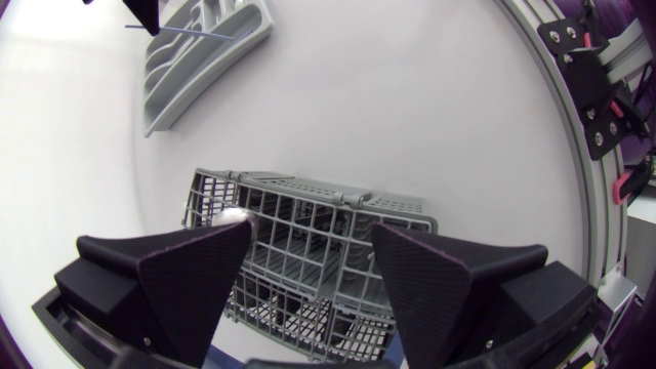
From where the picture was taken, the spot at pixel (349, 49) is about 10.6 inches away.
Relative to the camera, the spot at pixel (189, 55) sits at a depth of 13.8 inches.
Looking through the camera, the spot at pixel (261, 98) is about 12.8 inches away.
